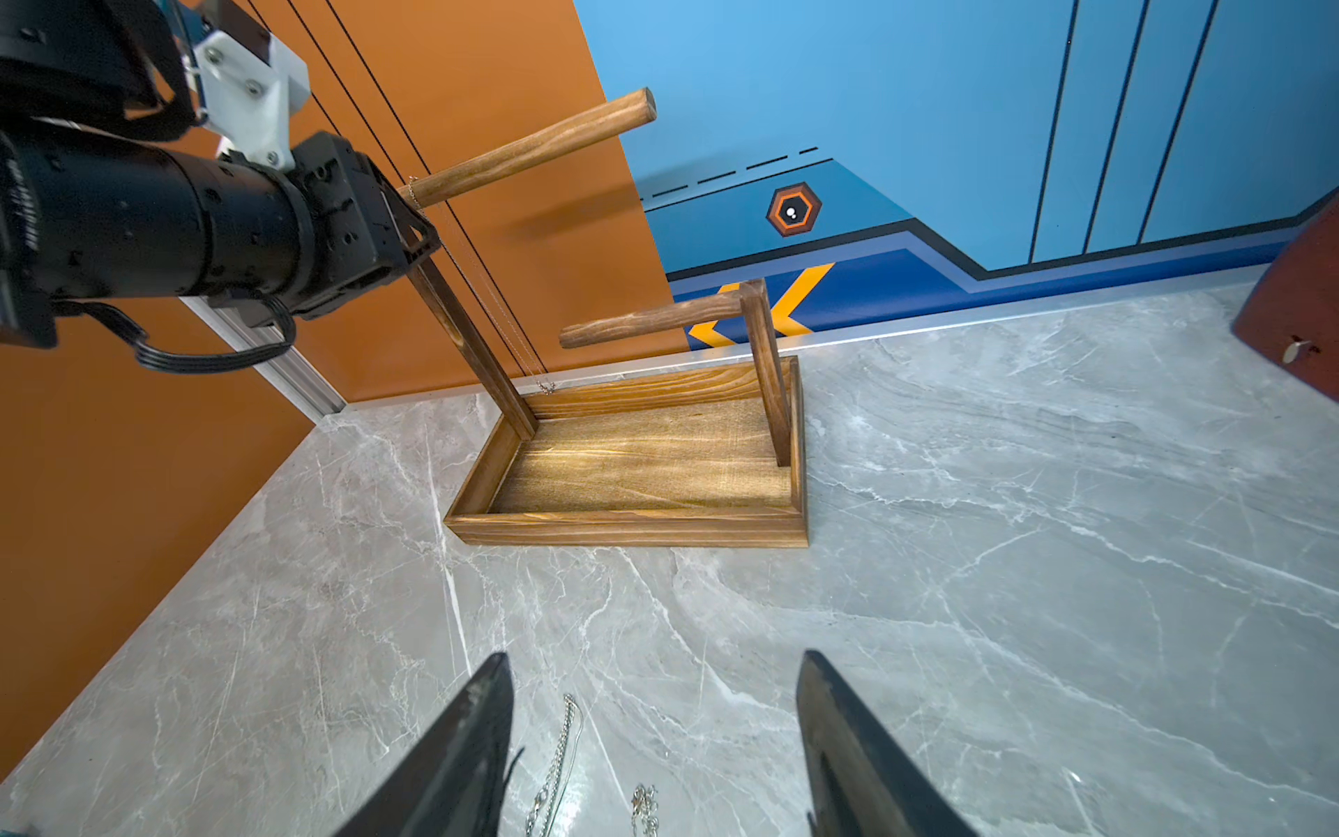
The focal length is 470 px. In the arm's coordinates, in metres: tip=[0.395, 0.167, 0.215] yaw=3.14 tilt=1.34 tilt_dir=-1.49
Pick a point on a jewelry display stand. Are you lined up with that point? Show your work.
Jewelry display stand: at (623, 527)
Spot straight below the gripper: below the image
Offset right in the image ≈ -0.092 m
Offset up in the image ≈ 0.178 m
Image right, in the arm's axes = (cos(yaw), sin(yaw)) = (cos(3.14), sin(3.14)) = (-1.000, 0.002)
Image up, in the arm's axes = (-sin(yaw), cos(yaw)) = (-0.002, -1.000)
Move = offset right * image right + offset up * image up = -0.092 * (-1.000, 0.002) + 0.178 * (-0.002, -1.000) = (0.092, -0.178) m
New position = tip + move = (0.395, 0.167) + (0.092, -0.178) = (0.487, -0.011) m
Length of the move = sqrt(0.092^2 + (-0.178)^2) = 0.200 m
Lined up (within 0.02 m)? 0.200 >= 0.02, so no
